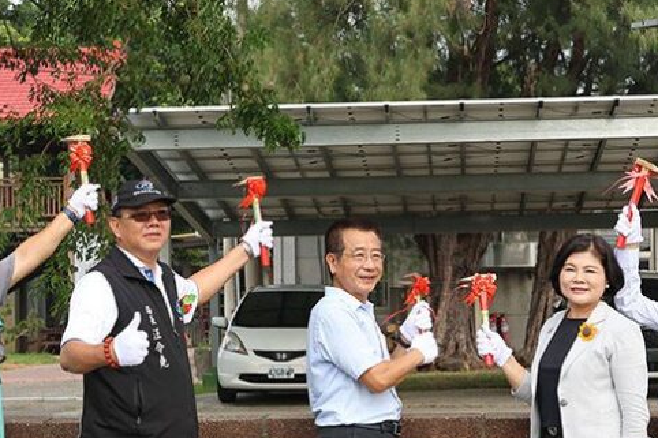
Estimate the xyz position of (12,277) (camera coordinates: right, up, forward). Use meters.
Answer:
(-1.25, -0.23, 6.36)

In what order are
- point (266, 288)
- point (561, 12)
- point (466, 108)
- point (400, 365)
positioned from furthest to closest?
1. point (561, 12)
2. point (266, 288)
3. point (466, 108)
4. point (400, 365)

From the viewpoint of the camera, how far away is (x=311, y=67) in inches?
956

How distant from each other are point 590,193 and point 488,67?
19.1 ft

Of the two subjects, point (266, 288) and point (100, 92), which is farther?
point (266, 288)

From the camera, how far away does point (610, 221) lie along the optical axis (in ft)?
68.4

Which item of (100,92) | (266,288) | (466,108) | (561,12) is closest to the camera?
(100,92)

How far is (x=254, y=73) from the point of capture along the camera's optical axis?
13476 mm

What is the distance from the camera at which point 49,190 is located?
48.8ft

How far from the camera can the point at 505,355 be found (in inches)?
234

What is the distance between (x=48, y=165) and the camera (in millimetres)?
14322

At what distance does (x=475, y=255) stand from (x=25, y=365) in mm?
15344

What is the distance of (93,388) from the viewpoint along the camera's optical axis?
19.1 feet

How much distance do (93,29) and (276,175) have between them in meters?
7.32

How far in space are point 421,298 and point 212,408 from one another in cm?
1153

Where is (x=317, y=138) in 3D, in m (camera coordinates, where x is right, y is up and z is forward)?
(-0.12, 0.83, 16.46)

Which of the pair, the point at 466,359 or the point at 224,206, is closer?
the point at 224,206

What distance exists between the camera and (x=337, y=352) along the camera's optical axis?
5.95 metres

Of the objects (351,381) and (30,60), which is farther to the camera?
(30,60)

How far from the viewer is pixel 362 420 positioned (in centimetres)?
595

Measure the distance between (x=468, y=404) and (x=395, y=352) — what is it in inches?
463

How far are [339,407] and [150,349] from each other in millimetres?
738

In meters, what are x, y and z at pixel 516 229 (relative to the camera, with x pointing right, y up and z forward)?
(2.55, -0.15, 21.42)
